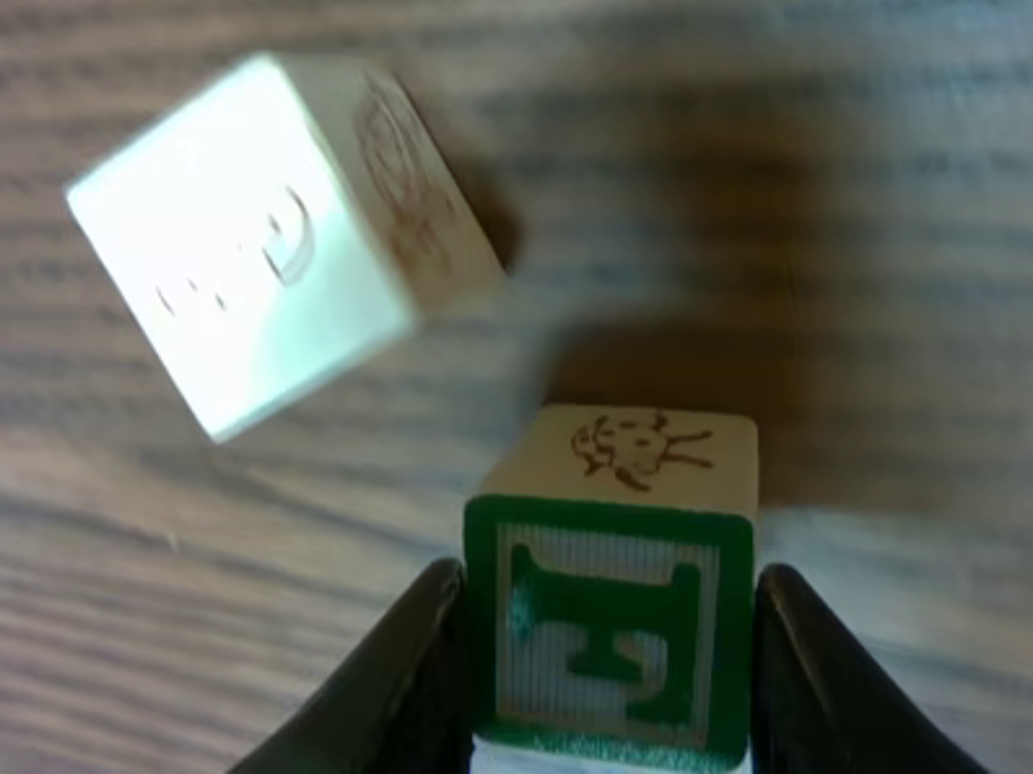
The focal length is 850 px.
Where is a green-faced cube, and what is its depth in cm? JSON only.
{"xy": [608, 525], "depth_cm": 8.4}
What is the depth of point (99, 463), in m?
0.129
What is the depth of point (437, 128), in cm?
11.0
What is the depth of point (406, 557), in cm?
12.3
